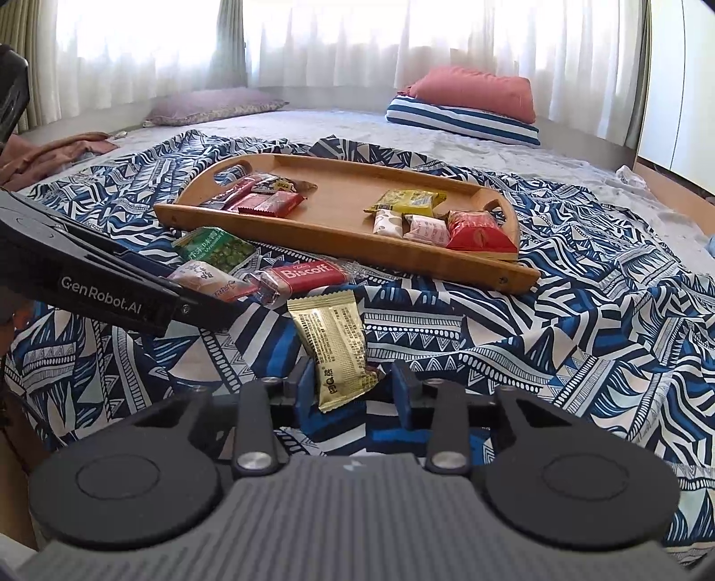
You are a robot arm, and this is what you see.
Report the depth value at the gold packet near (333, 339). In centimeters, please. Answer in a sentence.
The gold packet near (333, 339) has a depth from the camera of 15.8 centimeters.
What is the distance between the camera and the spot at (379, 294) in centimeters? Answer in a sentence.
Along the camera's viewing axis, the spot at (379, 294) is 22.4 centimeters out.
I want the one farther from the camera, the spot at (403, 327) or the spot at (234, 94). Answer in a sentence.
Out of the spot at (403, 327) and the spot at (234, 94), the one further from the camera is the spot at (234, 94).
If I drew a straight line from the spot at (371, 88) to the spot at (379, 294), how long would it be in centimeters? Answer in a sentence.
As the crow flies, the spot at (371, 88) to the spot at (379, 294) is 167.3 centimeters.
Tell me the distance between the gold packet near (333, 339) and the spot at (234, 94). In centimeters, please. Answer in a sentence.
The straight-line distance between the gold packet near (333, 339) and the spot at (234, 94) is 173.2 centimeters.
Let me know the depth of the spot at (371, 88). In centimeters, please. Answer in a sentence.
From the viewpoint of this photo, the spot at (371, 88) is 153.5 centimeters away.
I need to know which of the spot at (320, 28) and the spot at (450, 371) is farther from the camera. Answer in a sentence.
Depth comparison of the spot at (320, 28) and the spot at (450, 371): the farther is the spot at (320, 28).
